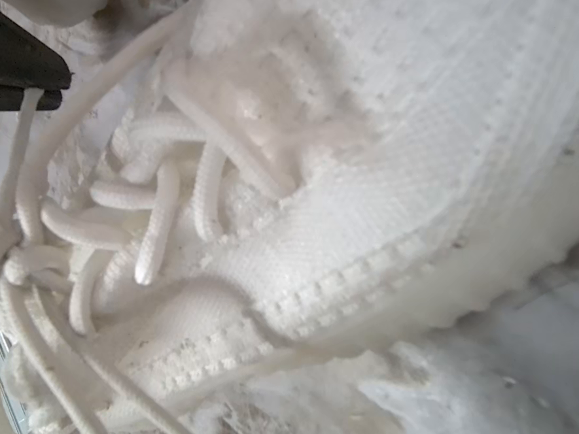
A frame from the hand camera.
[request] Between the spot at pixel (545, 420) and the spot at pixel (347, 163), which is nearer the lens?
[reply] the spot at pixel (347, 163)
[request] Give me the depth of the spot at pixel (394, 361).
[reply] 123 mm
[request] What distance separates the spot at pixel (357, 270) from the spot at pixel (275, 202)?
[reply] 19 mm
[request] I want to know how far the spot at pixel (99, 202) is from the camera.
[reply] 91 mm
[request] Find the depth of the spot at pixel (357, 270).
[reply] 86 mm
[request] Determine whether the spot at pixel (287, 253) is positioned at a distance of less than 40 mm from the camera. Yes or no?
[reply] no
